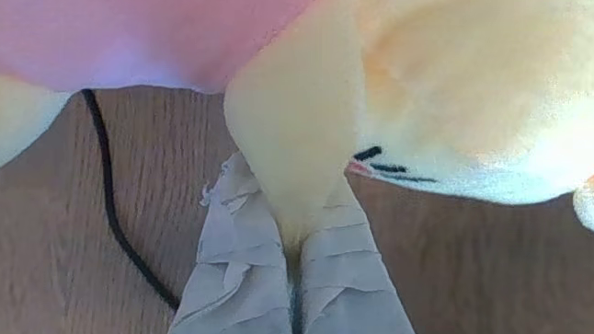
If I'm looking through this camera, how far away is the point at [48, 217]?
53.8 centimeters
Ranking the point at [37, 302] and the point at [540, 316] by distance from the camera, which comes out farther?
the point at [540, 316]
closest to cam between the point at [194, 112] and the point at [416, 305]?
the point at [194, 112]
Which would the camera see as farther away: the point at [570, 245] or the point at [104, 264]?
the point at [570, 245]
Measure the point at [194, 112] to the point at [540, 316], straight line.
45.3 centimeters
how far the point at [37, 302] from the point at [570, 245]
57.6 centimeters
